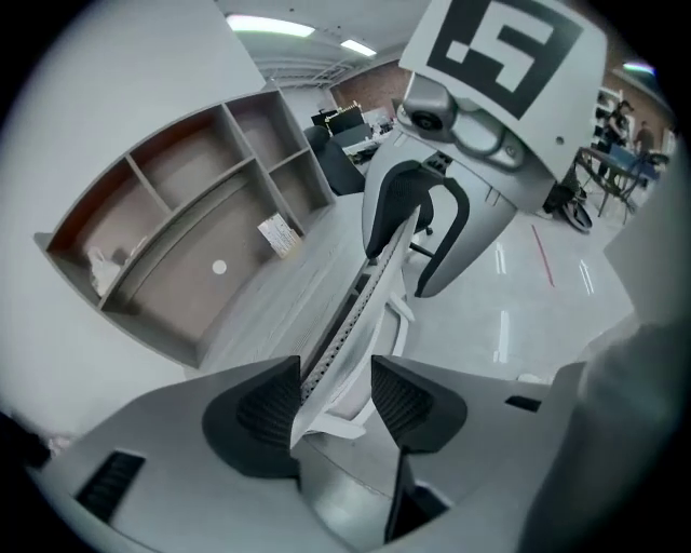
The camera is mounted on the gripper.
camera range to the surface at (403, 221) ... 139 mm
the surface at (325, 292) depth ... 390 mm
front-most of the surface at (490, 221), the surface at (398, 317) ... the surface at (490, 221)
the surface at (200, 247) ↔ the surface at (454, 204) distance ... 2139 mm
estimated depth of the surface at (308, 325) ... 343 mm
closest to lens, the surface at (200, 247) or the surface at (454, 204) ... the surface at (200, 247)
